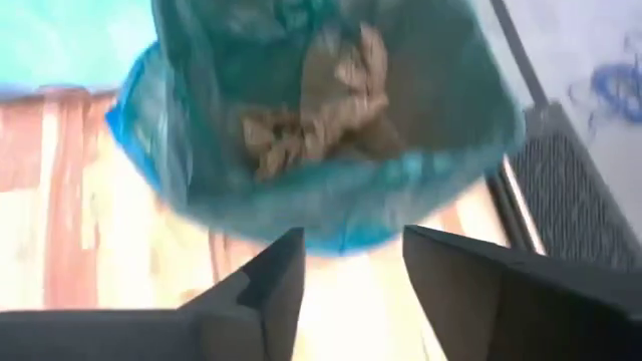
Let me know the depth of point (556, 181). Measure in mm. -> It's about 667 millimeters away.
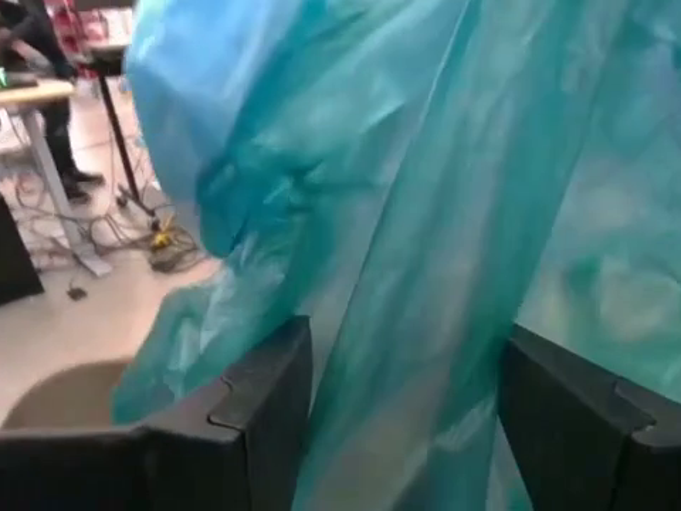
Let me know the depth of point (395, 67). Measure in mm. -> It's about 98 millimeters away.
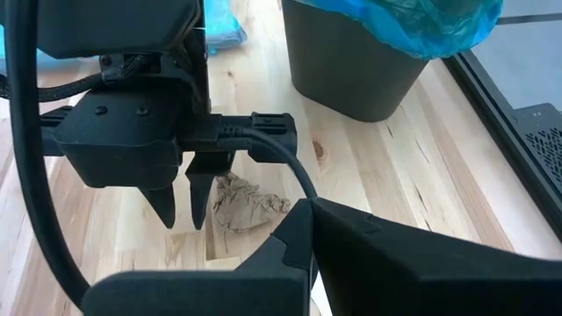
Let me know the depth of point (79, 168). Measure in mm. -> It's about 138 millimeters away.
